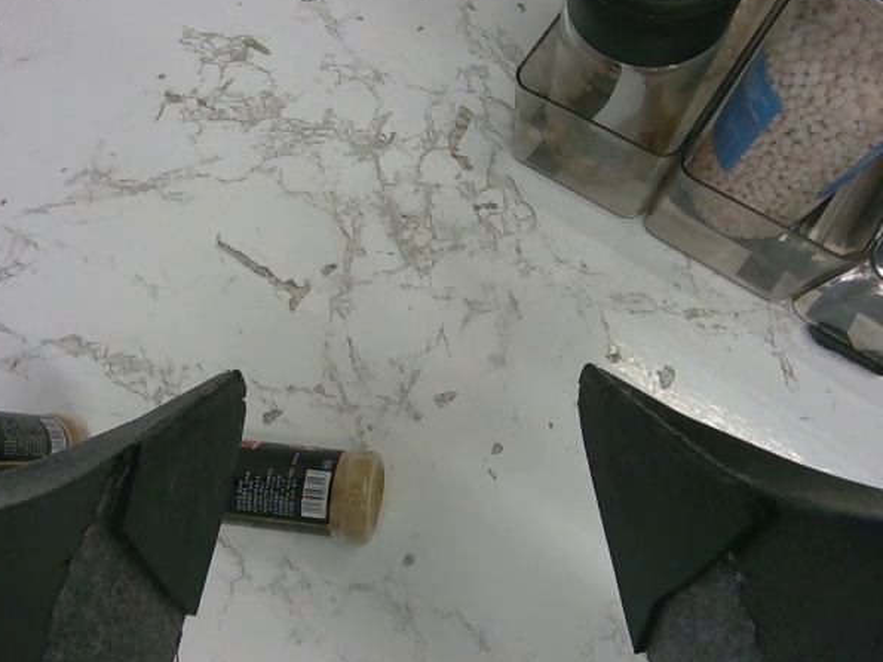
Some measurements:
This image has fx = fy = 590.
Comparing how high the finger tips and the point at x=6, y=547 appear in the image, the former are higher.
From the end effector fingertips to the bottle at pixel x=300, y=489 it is 11.5 cm.
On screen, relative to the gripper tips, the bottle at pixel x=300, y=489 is lower.
